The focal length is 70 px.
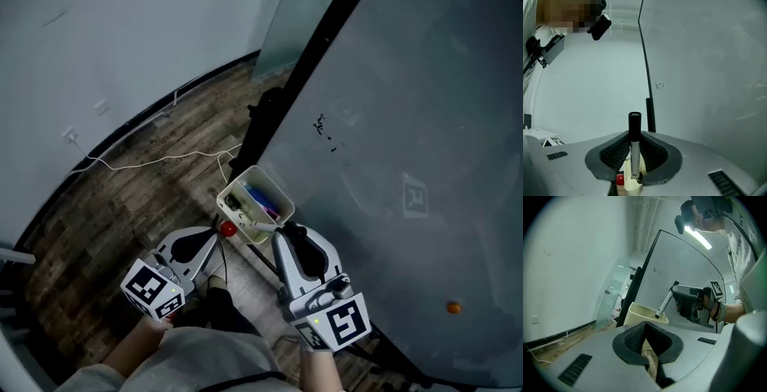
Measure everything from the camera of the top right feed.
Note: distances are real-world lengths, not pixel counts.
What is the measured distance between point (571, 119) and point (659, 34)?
1.43 m

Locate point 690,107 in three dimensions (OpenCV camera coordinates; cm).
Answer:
(7.7, 1.6, 11.3)

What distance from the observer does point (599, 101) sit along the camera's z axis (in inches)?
37.73

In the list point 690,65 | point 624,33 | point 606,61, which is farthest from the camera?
point 624,33

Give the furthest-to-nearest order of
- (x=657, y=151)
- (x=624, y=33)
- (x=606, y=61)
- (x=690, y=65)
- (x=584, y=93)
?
(x=624, y=33)
(x=606, y=61)
(x=584, y=93)
(x=690, y=65)
(x=657, y=151)

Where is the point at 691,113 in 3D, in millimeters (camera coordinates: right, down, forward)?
(78, 25, 111)

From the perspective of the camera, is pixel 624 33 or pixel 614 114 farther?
pixel 624 33

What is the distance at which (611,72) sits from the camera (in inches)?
42.17

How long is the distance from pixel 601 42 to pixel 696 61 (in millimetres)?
1762

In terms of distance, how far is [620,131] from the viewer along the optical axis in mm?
1012

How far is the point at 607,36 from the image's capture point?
3.784ft

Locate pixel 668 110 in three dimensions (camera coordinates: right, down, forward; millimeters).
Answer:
(57, 29, 171)

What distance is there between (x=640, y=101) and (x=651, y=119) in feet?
3.05

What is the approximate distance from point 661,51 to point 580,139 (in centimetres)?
143.2

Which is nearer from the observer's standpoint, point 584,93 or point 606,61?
point 584,93

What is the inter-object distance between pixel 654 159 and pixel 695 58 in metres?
0.15

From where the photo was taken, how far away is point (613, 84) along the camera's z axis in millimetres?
1060

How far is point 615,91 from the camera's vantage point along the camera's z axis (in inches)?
41.66

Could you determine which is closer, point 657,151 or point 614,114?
point 657,151

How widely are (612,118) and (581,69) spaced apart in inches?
40.12

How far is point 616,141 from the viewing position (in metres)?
0.07

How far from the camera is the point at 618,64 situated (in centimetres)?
113.6

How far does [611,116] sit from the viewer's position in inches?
39.04
